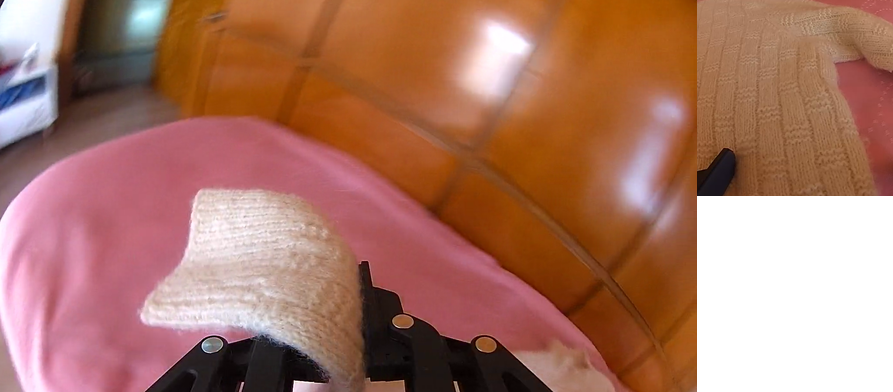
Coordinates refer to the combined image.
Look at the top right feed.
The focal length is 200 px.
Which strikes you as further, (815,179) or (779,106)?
(779,106)

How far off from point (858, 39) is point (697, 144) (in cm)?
14.7

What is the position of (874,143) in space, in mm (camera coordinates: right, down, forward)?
(50, 29, 115)

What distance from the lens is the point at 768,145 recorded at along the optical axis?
4.28 inches

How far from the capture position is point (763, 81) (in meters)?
0.14

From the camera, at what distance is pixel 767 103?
12.8cm

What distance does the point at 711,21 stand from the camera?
0.681 ft

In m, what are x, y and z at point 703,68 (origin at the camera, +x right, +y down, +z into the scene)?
(-0.079, -0.025, 0.156)

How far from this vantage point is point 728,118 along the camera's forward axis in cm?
12.2

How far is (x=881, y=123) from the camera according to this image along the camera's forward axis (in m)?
0.12

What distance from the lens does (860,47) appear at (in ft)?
0.52

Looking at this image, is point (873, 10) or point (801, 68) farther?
point (873, 10)

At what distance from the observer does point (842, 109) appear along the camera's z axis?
4.62 inches

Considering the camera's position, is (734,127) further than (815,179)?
Yes

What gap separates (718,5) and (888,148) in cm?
25.6

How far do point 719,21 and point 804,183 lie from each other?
196 mm
